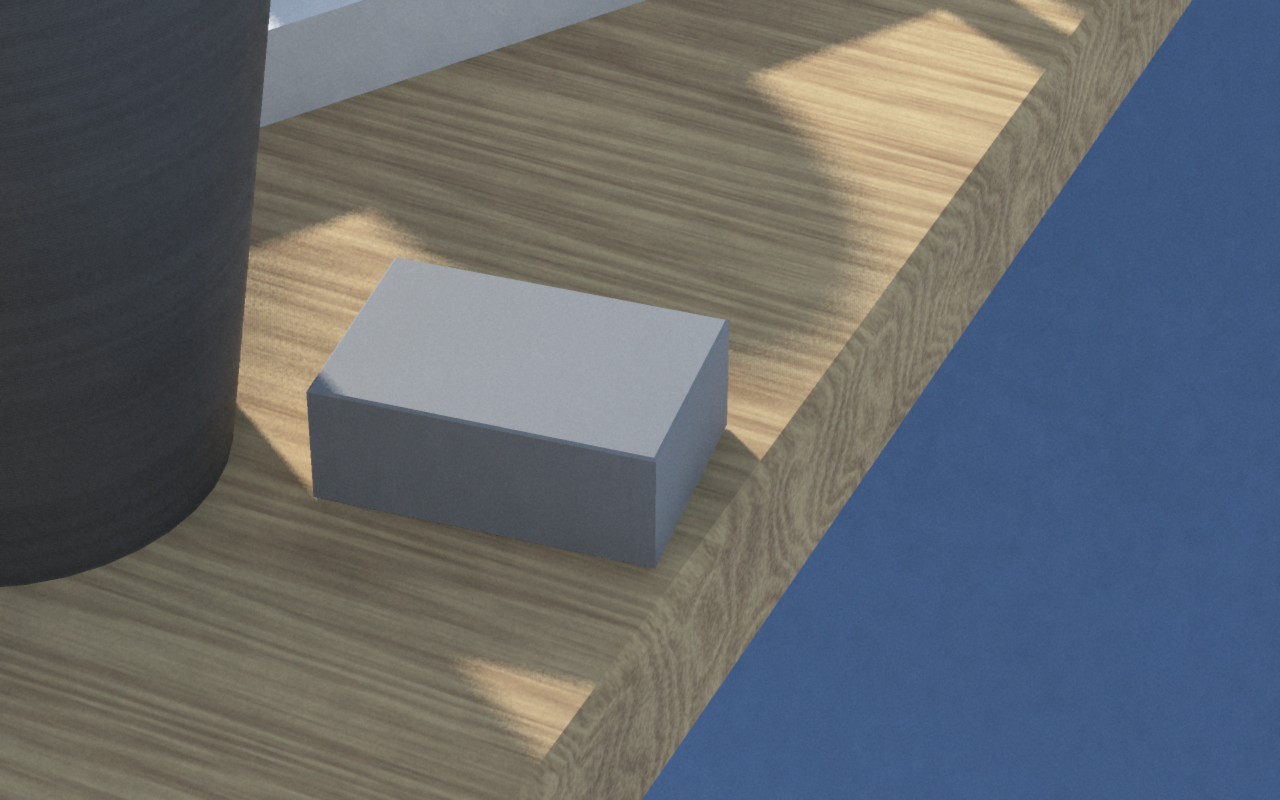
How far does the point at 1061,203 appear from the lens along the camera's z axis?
46.21 inches

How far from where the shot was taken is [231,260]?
47.0 centimetres

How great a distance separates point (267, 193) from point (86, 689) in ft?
0.382

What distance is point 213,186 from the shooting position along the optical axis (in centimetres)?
45.4

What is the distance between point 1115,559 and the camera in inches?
49.17

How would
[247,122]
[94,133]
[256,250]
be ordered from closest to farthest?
1. [94,133]
2. [247,122]
3. [256,250]

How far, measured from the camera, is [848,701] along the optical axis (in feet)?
4.416

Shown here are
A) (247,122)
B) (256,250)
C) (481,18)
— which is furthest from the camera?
(481,18)

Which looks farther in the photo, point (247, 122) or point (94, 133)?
point (247, 122)

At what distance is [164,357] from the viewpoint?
0.464 metres

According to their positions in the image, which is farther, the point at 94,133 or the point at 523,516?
the point at 523,516

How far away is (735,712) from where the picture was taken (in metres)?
1.376

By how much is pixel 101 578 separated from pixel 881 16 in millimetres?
186

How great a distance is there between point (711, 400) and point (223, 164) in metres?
0.080

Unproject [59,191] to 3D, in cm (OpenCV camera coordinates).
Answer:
(-7.1, -2.5, 43.3)

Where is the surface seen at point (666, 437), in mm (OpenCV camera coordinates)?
(4, 5, 474)

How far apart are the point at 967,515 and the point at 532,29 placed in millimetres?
699

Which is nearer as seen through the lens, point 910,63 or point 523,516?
point 523,516

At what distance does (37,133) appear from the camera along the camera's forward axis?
42.6 cm

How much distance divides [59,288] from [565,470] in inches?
2.91

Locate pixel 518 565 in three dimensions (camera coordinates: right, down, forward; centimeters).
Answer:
(-1.6, 2.2, 48.2)

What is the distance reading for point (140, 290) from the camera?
17.81 inches

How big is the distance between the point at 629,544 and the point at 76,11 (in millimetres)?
112
